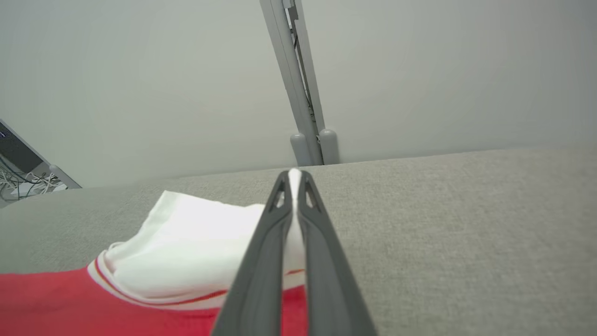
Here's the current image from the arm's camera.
Give me the range from the camera to pixel (502, 254). In centimetres, please.
Answer: 14.9
Which of pixel (69, 178) and pixel (98, 40) is at the greater distance from the camera?
Answer: pixel (69, 178)
Pixel (395, 230) is how far from pixel (345, 181), in centimetres?
Answer: 8.0
I'd like to know the distance between pixel (502, 254) and pixel (448, 108). In centimetres, please.
Answer: 37.8
